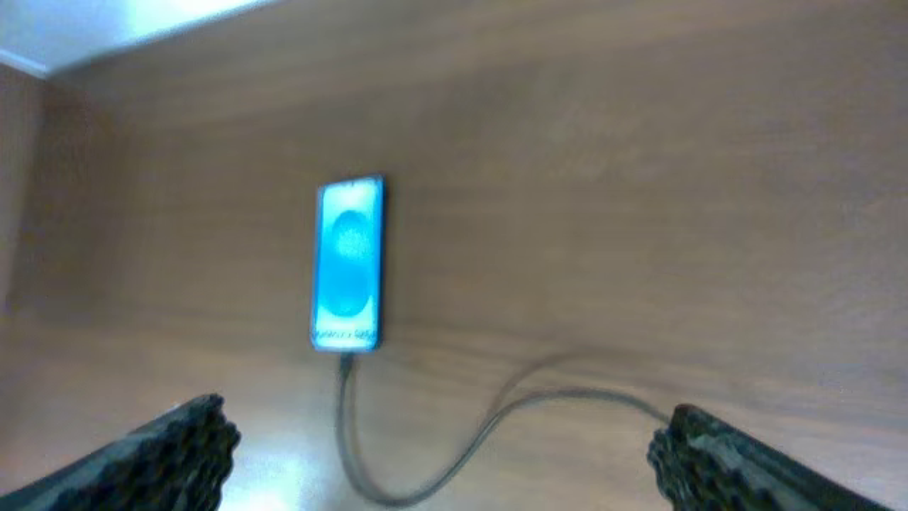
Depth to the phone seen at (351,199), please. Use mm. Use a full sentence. From the lens, the phone seen at (351,199) is about 435 mm away.
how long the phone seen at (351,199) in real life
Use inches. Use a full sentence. End to end, the phone seen at (351,199) spans about 6.2 in.
